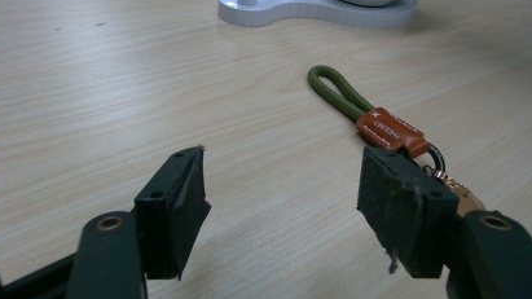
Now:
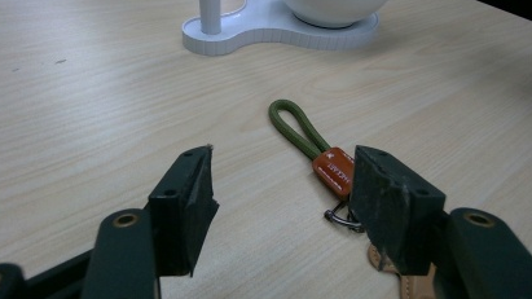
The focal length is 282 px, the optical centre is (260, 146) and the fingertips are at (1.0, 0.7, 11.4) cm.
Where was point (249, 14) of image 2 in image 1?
out of view
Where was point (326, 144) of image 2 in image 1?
[371, 106]
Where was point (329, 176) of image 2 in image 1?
[375, 133]
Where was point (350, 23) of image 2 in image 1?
[387, 2]
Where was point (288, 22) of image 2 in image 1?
out of view
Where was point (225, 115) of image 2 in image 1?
[263, 78]
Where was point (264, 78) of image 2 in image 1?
[301, 48]
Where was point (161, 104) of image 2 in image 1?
[198, 64]
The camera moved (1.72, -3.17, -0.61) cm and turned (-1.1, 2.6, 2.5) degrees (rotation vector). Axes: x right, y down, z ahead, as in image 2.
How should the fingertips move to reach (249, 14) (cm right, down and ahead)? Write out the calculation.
Same point in image 1: out of view, so can't triangulate
Estimated depth ≈ 31.6 cm
Right of the camera = (x - centre x) × depth / focal length = (249 - 260) × 31.6 / 282 = -1.2 cm
Down from the camera = (y - centre y) × depth / focal length = (14 - 146) × 31.6 / 282 = -14.8 cm
Offset = (right, down, depth) - fingertips = (-1.2, -14.8, 31.6) - (1.0, 0.7, 11.4) = (-2.2, -15.5, 20.2) cm
Between the fingers? no
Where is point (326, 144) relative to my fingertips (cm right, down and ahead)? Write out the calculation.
Same point in image 1: (371, 106)
Lens distortion: small
With the camera's turn undone = (371, 106) rotated by (1.1, -2.6, -2.5) degrees = (355, 97)
Disparity in y = 97 - 144 = -47 px
Pixels from centre = 97 - 146 = -49 px
Depth = (focal length × move down - pixels from centre × move ahead) / disparity = (282 × (-3.17) - (-49) × (-0.61)) / (-47) = (-893.94 - 29.89) / (-47) = -923.83 / (-47) = 19.7 cm
Right of the camera = (x - centre x) × depth / focal length = (326 - 260) × 19.7 / 282 = 4.6 cm
Down from the camera = (y - centre y) × depth / focal length = (144 - 146) × 19.7 / 282 = -0.1 cm
Offset = (right, down, depth) - fingertips = (4.6, -0.1, 19.7) - (1.0, 0.7, 11.4) = (3.6, -0.8, 8.3) cm
Between the fingers? no
